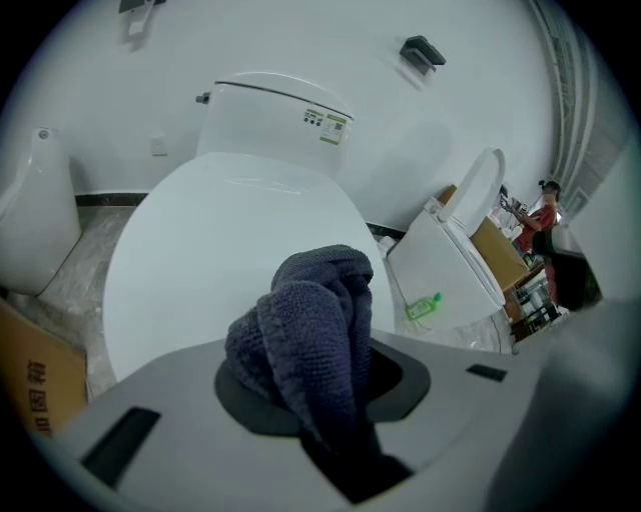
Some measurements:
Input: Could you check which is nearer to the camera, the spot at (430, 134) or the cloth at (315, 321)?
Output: cloth at (315, 321)
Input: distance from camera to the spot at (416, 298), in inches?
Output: 29.4
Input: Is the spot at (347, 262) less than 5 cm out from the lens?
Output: No.
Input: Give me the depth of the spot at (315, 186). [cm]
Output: 28.1
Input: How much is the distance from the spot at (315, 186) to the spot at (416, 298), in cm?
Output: 81.7
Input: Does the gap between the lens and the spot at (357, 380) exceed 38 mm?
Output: Yes.
